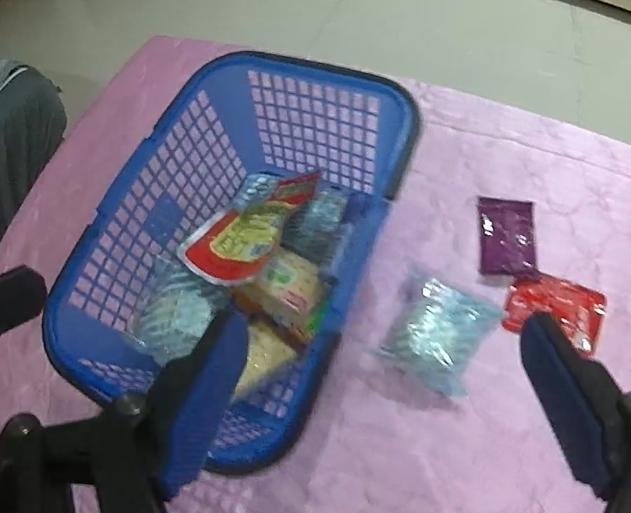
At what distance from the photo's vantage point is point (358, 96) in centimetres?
27.9

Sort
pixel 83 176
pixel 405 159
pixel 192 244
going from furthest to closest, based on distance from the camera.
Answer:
pixel 83 176 > pixel 192 244 > pixel 405 159

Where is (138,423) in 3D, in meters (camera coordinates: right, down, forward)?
(-0.036, 0.033, 0.075)

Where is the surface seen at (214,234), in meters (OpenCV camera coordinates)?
(-0.078, -0.016, 0.326)

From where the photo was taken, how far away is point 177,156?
0.972ft

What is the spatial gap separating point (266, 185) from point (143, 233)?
0.432ft

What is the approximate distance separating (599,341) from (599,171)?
0.174 metres

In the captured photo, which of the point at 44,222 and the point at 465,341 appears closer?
the point at 465,341

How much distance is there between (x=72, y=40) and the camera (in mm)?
1280

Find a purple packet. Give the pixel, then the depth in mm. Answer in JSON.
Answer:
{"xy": [507, 234], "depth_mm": 330}

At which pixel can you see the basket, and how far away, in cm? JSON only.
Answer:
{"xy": [311, 69], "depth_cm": 27.8}

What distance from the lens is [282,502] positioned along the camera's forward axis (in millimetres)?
274

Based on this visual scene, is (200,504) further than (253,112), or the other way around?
(253,112)

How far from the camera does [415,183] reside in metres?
0.367

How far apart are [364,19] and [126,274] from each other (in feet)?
3.611

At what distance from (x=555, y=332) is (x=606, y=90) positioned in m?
1.175

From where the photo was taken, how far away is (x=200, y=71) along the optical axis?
0.955ft

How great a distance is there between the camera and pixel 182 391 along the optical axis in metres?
0.084

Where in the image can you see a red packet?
(556,307)

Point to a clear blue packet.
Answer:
(434, 335)

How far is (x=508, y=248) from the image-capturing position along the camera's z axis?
1.065ft
